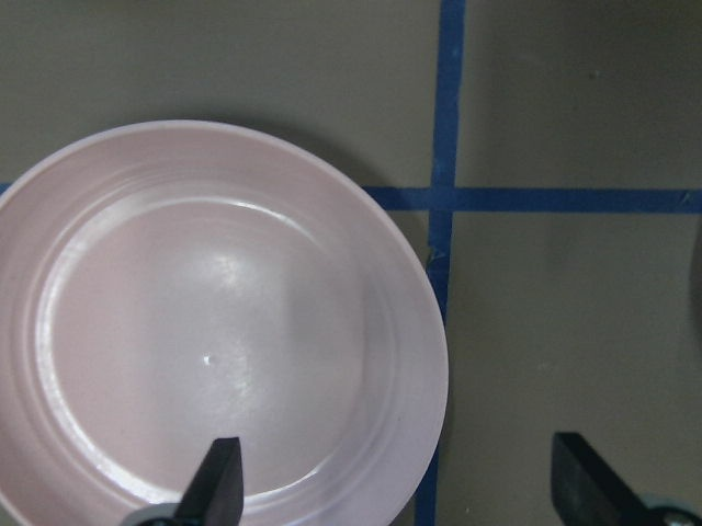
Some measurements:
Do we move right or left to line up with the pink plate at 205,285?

left

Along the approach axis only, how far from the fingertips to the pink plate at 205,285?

6.7 centimetres

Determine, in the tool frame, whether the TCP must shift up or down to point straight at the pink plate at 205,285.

up

